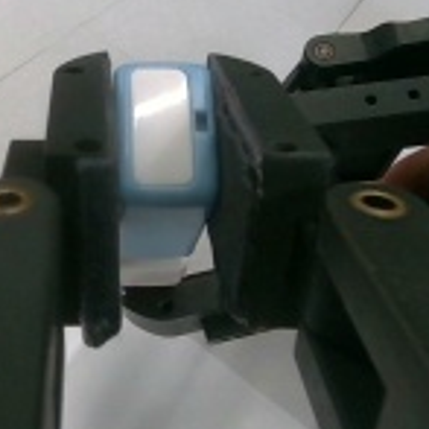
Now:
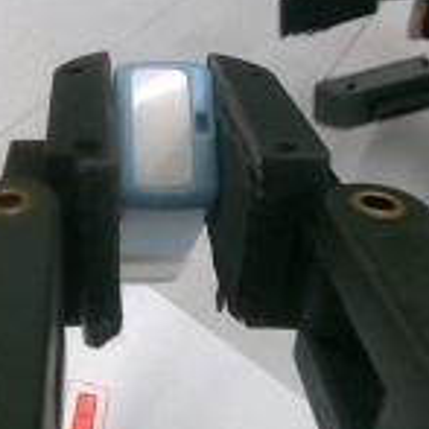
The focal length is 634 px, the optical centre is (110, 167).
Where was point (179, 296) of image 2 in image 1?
hidden
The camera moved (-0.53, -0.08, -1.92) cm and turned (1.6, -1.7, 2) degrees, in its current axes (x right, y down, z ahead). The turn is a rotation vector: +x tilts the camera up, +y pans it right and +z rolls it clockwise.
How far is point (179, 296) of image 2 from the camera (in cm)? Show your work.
Same point in image 1: hidden, so can't triangulate
Depth ~ 23.0 cm
